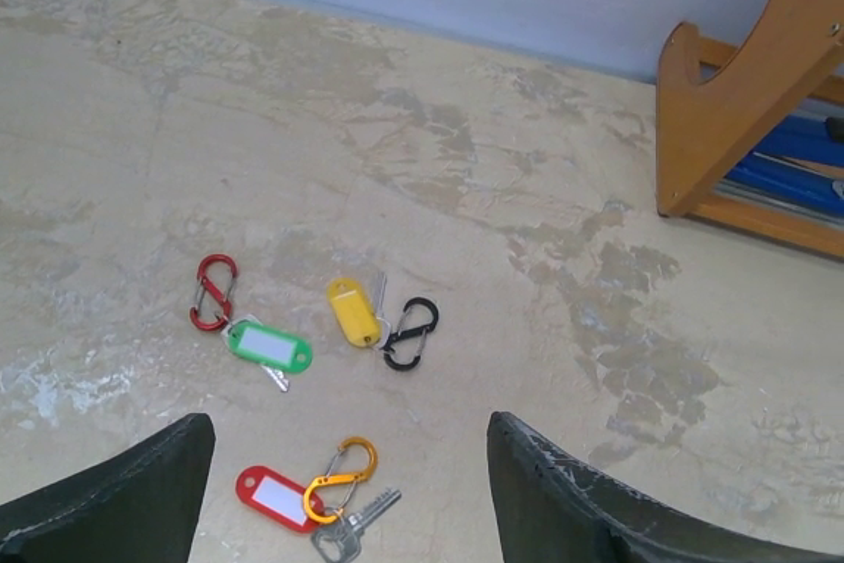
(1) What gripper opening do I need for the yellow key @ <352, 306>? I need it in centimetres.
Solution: About 2.2 centimetres, judging by the image.
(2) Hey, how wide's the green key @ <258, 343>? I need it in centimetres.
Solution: Approximately 2.1 centimetres.
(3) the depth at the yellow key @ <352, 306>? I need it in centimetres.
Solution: That's 34.8 centimetres.
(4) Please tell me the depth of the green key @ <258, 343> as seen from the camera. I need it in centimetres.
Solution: Somewhere near 33.0 centimetres.
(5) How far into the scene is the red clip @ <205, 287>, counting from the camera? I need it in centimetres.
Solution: Roughly 34.1 centimetres.
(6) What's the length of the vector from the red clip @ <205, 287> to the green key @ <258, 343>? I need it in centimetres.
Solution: The distance is about 4.8 centimetres.
